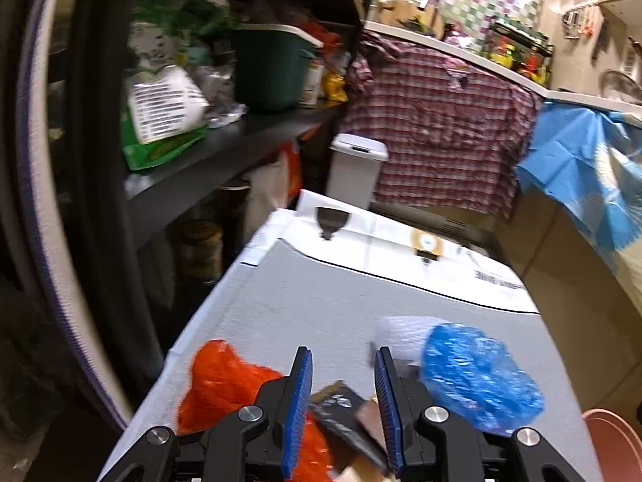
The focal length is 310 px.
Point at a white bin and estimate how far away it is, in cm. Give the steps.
Pixel: (359, 156)
Edges: (331, 161), (377, 177)
Apparent size = sqrt((377 - 331)**2 + (177 - 161)**2) = 49 px
True size ~ 16.9 cm
Depth = focal length * true size / apparent size = 310 * 16.9 / 49 = 106.9 cm
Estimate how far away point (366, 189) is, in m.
1.083
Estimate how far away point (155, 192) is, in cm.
18.6
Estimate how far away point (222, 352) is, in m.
0.164
